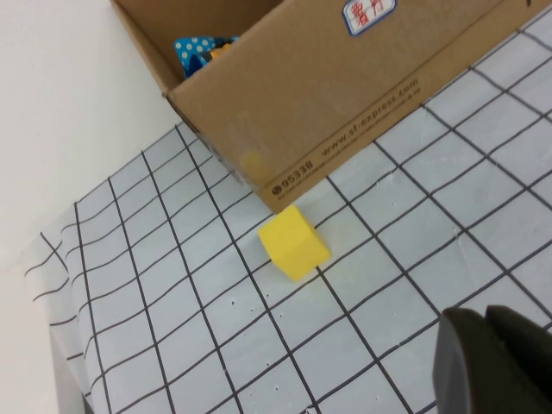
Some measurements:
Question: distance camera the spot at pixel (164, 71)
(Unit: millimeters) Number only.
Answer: 411

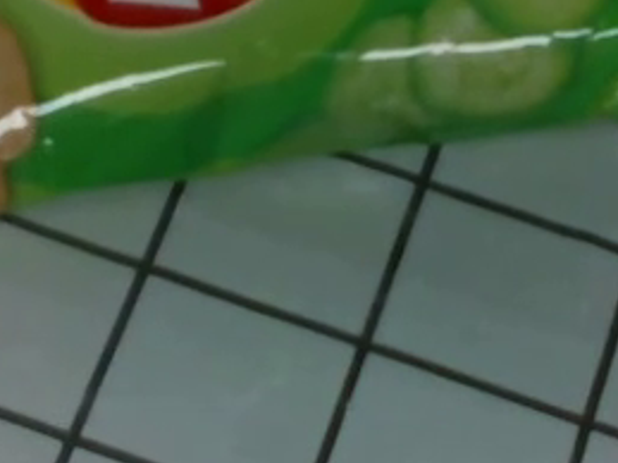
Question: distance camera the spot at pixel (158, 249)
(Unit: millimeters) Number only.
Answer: 303

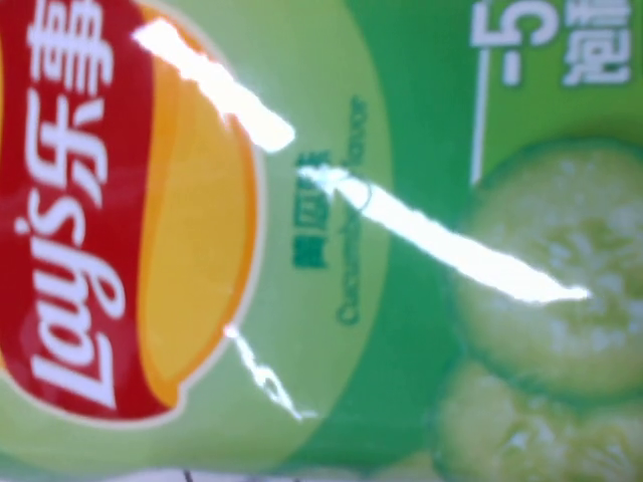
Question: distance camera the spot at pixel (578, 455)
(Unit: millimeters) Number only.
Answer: 83

